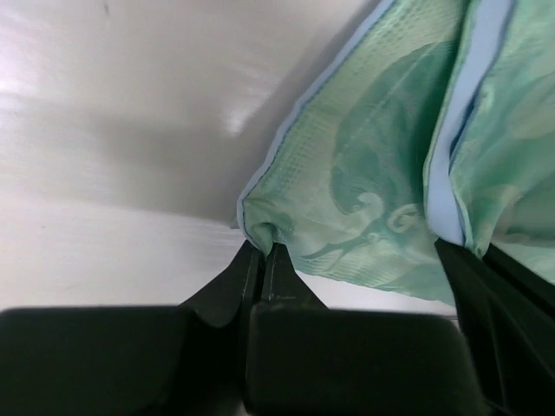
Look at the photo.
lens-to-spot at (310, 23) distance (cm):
9.9
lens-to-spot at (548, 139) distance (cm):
15.6
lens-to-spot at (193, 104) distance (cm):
10.4
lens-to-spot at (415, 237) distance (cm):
18.9
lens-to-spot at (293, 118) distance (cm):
12.0
